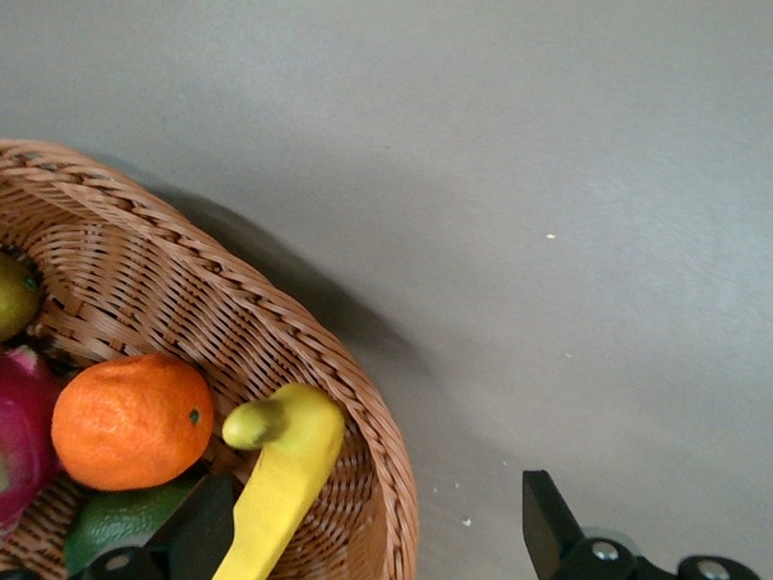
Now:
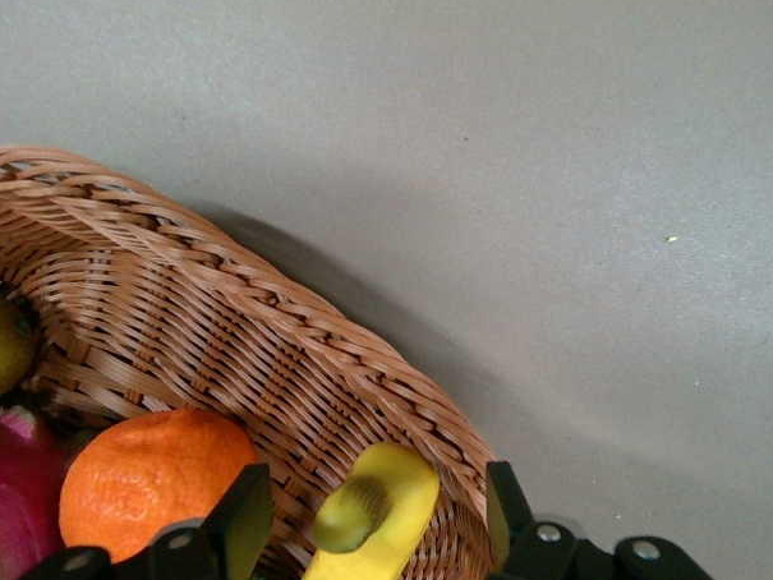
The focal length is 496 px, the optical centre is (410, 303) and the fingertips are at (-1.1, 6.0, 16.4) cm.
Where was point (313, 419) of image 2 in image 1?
[260, 370]
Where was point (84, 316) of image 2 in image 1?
[79, 277]
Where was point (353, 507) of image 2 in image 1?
[252, 416]
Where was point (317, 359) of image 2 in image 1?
[263, 321]
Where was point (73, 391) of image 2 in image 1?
[69, 338]
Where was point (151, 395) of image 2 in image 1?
[131, 344]
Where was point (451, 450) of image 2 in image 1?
[346, 390]
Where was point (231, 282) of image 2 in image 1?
[186, 254]
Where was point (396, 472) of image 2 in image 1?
[297, 399]
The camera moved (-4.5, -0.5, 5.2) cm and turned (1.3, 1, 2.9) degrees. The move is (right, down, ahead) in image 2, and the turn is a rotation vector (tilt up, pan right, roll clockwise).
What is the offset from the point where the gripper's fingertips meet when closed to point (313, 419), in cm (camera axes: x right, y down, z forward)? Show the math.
Same point in image 1: (260, 370)
Lens distortion: small
Corrected for the turn = (260, 370) rotated by (-1.3, -1, -2.9) degrees = (254, 390)
Parallax in x = 254 - 313 = -59 px
Pixels from centre = 254 - 410 = -156 px
Depth = (focal length * move right - pixels from centre * move ahead) / parallax = (496 * (-4.5) - (-156) * 5.2) / (-59) = (-2232 - (-811.2)) / (-59) = -1420.8 / (-59) = 24.1 cm
Right of the camera = (x - centre x) * depth / focal length = (313 - 410) * 24.1 / 496 = -4.7 cm
Down from the camera = (y - centre y) * depth / focal length = (419 - 303) * 24.1 / 496 = 5.6 cm
Offset = (right, down, depth) - fingertips = (-4.7, 5.6, 24.1) - (-1.1, 6.0, 16.4) = (-3.6, -0.4, 7.7) cm
Is that point where the fingertips would close? no
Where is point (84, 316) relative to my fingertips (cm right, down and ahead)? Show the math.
Same point in image 1: (79, 277)
Lens distortion: small
Corrected for the turn = (79, 277) rotated by (-1.3, -1, -2.9) degrees = (66, 305)
Parallax in x = 66 - 84 = -18 px
Pixels from centre = 66 - 410 = -344 px
Depth = (focal length * move right - pixels from centre * move ahead) / parallax = (496 * (-4.5) - (-344) * 5.2) / (-18) = (-2232 - (-1788.8)) / (-18) = -443.2 / (-18) = 24.6 cm
Right of the camera ≈ -16.3 cm
Down from the camera ≈ 0.6 cm
Offset = (right, down, depth) - fingertips = (-16.3, 0.6, 24.6) - (-1.1, 6.0, 16.4) = (-15.2, -5.4, 8.2) cm
Is that point where the fingertips would close? no
